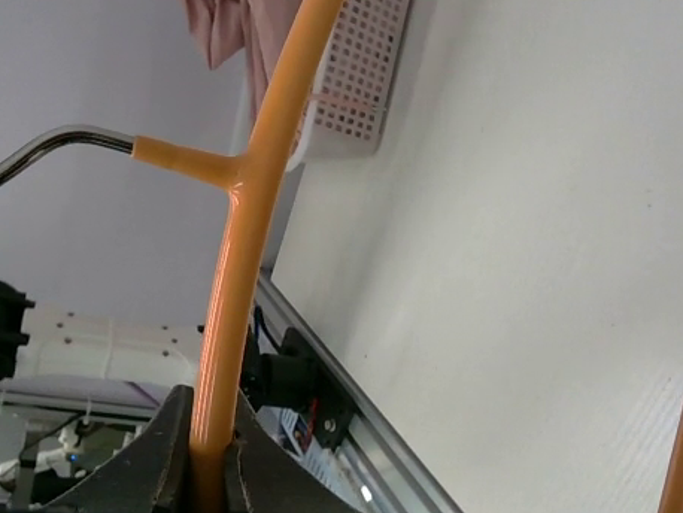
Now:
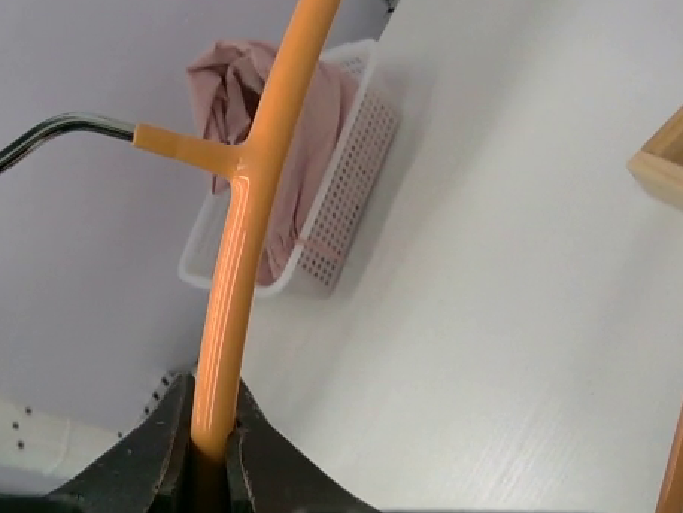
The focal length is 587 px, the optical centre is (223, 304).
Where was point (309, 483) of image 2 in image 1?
on the gripper
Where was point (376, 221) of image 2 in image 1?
[416, 50]
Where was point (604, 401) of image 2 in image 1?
[665, 215]
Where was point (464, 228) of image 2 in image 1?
[504, 28]
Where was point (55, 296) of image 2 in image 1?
[121, 212]
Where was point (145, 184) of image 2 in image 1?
[179, 77]
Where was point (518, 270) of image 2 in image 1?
[563, 64]
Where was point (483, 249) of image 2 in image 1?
[526, 49]
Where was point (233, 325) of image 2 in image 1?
moved
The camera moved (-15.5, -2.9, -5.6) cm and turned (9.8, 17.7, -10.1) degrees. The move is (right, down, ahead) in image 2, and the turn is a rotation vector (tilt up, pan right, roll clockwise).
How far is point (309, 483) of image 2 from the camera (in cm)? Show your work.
In image 1: it moves with the camera, so can't triangulate
Depth ≈ 8.5 cm
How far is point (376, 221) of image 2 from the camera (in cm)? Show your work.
In image 1: (416, 50)
Lens distortion: small
Corrected for the turn = (416, 50) rotated by (-9.8, -17.7, 10.1) degrees = (252, 191)
Shift in x = 252 - 376 = -124 px
Pixels from centre = 252 - 223 = 29 px
Depth = (focal length × move right - pixels from centre × move ahead) / shift = (587 × (-15.5) - 29 × (-5.6)) / (-124) = (-9098.5 - (-162.4)) / (-124) = -8936.1 / (-124) = 72.1 cm
